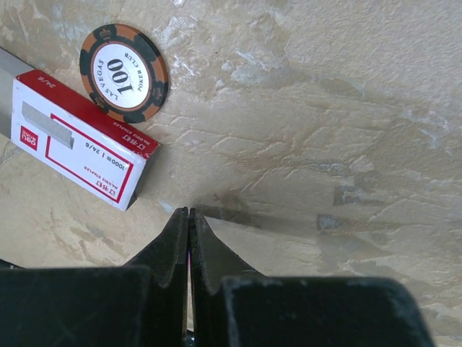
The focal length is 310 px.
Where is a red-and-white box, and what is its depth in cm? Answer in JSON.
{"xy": [97, 151], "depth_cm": 13.7}
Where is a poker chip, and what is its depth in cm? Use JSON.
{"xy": [123, 69], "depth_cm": 12.5}
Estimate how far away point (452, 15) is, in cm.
8.4
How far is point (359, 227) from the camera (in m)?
0.128
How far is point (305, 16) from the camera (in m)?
0.096
